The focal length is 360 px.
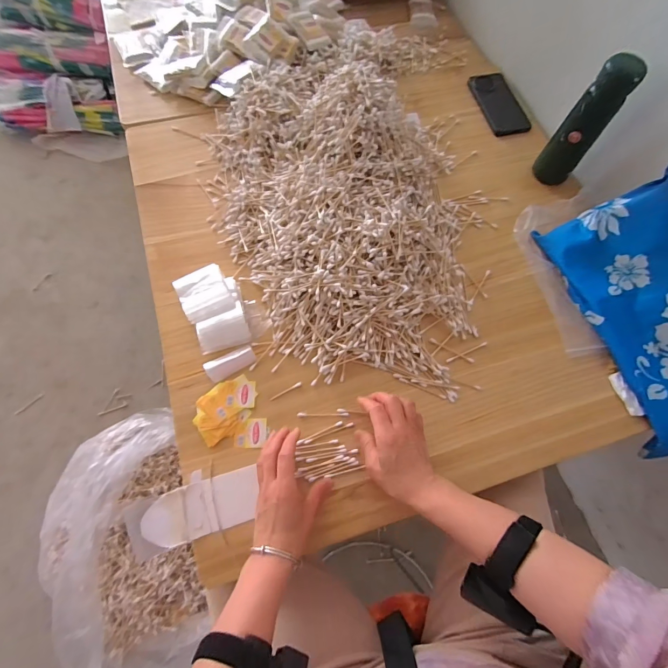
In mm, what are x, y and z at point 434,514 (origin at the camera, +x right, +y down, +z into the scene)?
(102, 183, 369)

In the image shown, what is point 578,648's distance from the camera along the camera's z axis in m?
0.284

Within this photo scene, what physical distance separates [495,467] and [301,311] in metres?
0.326

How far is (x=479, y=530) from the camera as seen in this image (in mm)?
351

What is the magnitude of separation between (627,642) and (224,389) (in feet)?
1.455

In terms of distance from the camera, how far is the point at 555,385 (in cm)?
50.0

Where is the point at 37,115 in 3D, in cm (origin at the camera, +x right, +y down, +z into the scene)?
(-99.4, -73.2, 122.0)

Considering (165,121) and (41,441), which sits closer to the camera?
(165,121)

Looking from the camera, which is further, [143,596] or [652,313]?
[143,596]

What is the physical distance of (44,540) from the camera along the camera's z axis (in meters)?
0.761

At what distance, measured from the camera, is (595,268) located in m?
0.520

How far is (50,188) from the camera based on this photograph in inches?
47.97

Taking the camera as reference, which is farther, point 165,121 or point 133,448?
point 133,448

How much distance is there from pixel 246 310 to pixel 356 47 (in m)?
0.530

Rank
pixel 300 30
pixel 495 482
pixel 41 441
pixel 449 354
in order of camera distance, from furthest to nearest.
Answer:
pixel 41 441
pixel 300 30
pixel 449 354
pixel 495 482

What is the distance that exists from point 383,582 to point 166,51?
3.828 ft

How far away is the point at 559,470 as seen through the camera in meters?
0.808

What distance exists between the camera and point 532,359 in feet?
1.671

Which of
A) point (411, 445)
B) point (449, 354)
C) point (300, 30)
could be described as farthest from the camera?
point (300, 30)

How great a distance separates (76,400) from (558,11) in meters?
1.319

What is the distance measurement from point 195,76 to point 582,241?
2.276ft

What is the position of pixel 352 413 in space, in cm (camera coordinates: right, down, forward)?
(2.4, 10.7, 48.9)

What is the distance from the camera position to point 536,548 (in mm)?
321
